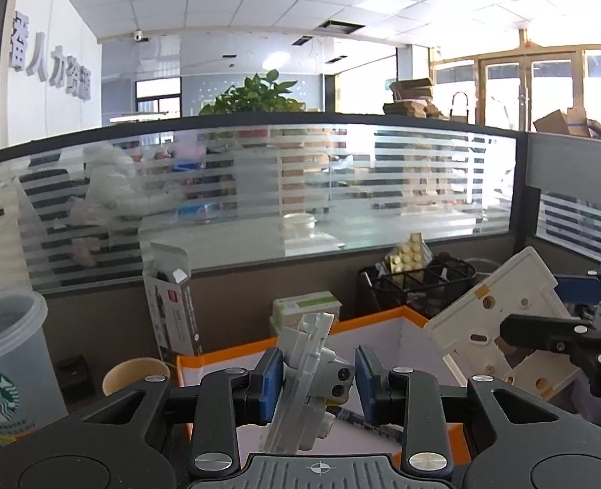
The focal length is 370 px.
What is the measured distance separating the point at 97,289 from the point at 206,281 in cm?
16.5

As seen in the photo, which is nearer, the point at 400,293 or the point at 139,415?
the point at 139,415

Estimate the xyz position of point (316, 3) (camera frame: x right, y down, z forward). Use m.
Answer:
(0.135, -2.743, 3.509)

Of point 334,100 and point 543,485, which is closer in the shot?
point 543,485

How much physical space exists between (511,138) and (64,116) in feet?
11.427

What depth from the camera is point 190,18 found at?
371.8 centimetres

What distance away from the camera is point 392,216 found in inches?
23.49

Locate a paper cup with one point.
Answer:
[132, 376]

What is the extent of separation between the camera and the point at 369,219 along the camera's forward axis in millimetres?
585

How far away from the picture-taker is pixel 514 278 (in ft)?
0.601

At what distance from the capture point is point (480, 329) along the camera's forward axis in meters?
0.187

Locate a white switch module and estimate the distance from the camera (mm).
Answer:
(309, 381), 129 mm

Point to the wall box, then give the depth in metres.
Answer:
(498, 325), 0.183 metres

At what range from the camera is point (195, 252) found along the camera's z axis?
1.683 ft

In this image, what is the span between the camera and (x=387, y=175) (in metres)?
0.574

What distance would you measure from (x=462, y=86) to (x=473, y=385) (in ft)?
18.240

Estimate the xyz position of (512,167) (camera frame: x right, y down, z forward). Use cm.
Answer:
(43.5, -16.6, 65.7)

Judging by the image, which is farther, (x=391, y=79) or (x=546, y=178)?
(x=391, y=79)

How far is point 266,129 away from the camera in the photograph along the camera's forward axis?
19.54 inches

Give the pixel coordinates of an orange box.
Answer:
(223, 361)

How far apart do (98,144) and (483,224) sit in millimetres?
686
